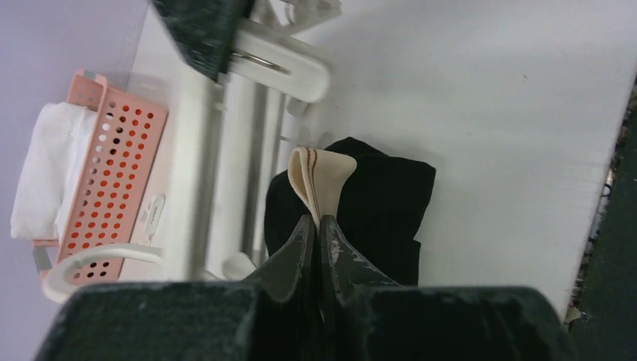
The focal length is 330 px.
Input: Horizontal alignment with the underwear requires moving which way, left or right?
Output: right
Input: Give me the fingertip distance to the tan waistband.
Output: around 2 cm
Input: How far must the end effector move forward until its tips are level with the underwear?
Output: around 3 cm
